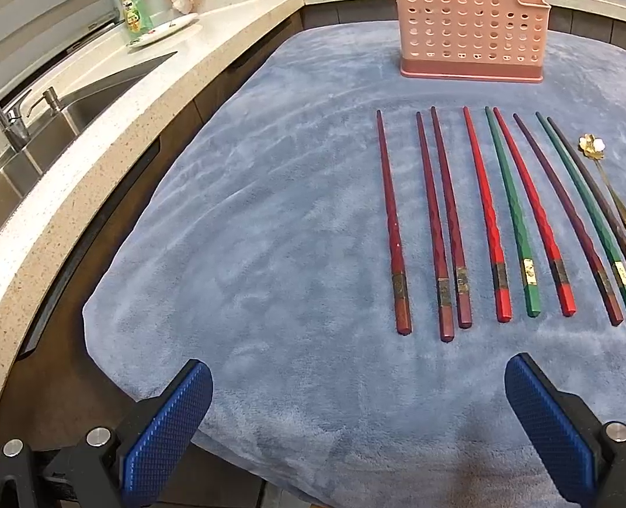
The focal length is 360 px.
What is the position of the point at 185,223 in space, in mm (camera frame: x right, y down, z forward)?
(-112, -26, 301)

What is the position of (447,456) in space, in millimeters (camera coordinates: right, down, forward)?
(65, 104, 152)

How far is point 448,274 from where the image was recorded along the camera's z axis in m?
0.218

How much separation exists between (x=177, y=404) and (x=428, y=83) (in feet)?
1.366

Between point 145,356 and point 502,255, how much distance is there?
25.5cm

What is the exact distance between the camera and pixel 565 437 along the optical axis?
0.061m

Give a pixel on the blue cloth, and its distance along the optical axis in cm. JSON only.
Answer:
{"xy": [267, 237], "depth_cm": 27.2}

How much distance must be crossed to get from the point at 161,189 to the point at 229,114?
0.447 feet

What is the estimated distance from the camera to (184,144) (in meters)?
0.458

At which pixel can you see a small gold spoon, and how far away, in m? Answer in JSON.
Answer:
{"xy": [608, 183], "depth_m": 0.230}

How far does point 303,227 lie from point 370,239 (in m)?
0.052

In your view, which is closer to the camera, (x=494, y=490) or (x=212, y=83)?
(x=494, y=490)

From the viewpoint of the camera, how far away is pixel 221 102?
53.6cm

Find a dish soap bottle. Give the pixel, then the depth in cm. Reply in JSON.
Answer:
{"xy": [136, 6], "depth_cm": 77.7}

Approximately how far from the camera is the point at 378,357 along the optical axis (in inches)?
7.65

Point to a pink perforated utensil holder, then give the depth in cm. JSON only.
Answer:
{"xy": [471, 23], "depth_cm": 31.7}

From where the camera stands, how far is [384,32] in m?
0.529

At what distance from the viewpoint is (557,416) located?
67mm

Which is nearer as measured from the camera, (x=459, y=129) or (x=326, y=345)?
(x=326, y=345)

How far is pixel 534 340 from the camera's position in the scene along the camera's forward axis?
175mm

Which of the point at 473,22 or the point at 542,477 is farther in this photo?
the point at 473,22
